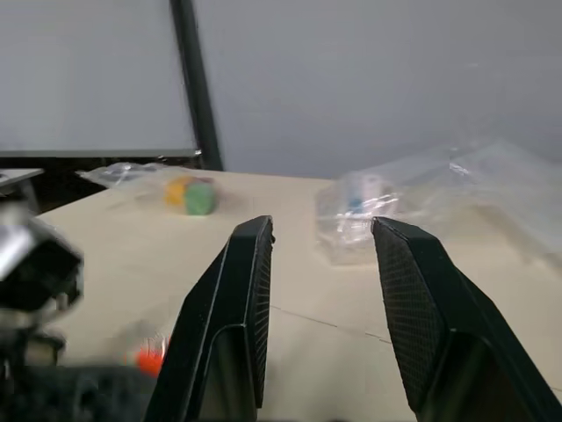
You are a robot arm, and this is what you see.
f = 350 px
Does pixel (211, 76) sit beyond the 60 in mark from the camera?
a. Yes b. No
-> b
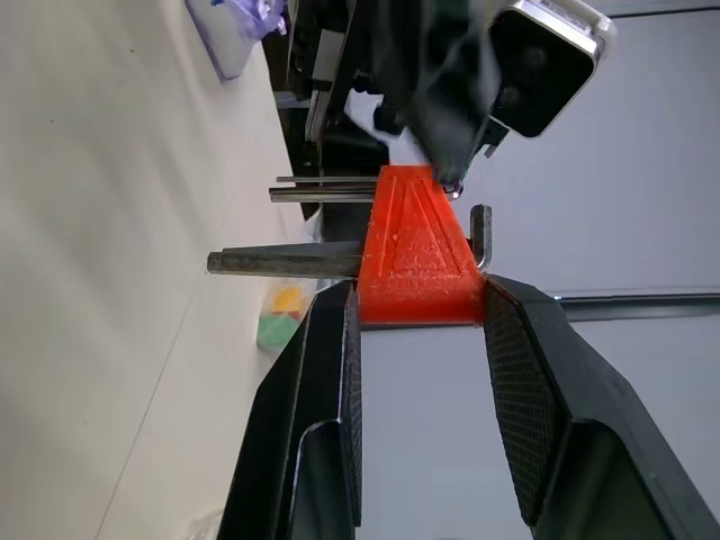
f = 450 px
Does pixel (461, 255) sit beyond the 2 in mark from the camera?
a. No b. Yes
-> b
